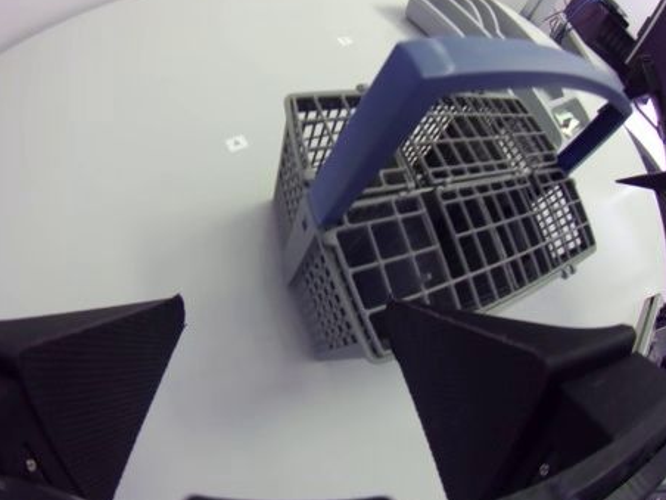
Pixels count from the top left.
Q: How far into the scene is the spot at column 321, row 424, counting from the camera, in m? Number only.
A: 0.231
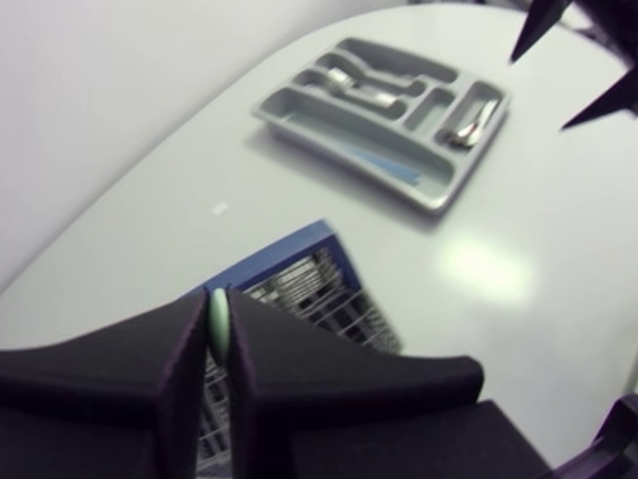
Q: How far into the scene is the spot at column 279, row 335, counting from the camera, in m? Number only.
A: 0.069
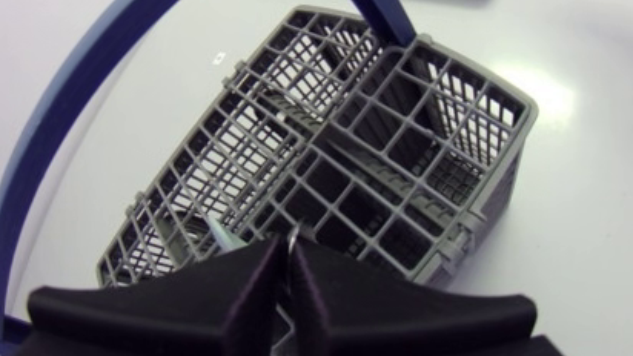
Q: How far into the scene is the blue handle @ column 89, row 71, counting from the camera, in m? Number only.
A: 0.065
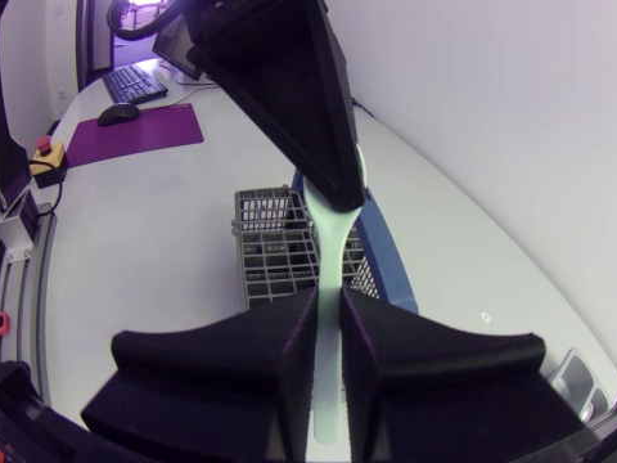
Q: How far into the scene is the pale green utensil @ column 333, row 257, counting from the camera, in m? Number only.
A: 0.112
